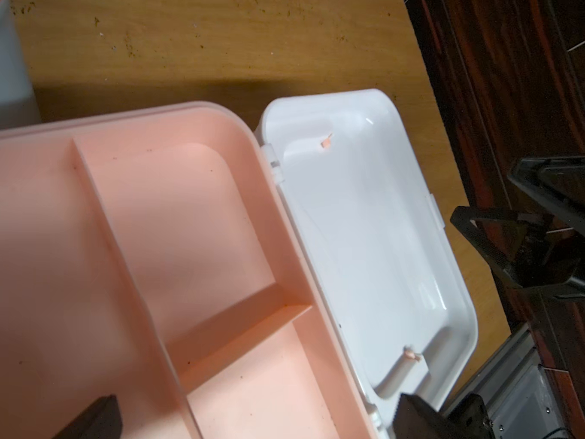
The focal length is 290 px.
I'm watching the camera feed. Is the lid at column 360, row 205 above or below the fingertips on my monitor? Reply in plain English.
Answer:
In the frame, the lid at column 360, row 205 is above the fingertips.
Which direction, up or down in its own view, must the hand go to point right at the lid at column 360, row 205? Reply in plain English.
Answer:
Go up to aim at the lid at column 360, row 205.
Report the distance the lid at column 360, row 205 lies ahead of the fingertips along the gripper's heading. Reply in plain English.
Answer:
154 millimetres along the approach axis.
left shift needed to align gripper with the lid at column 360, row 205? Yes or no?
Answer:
No
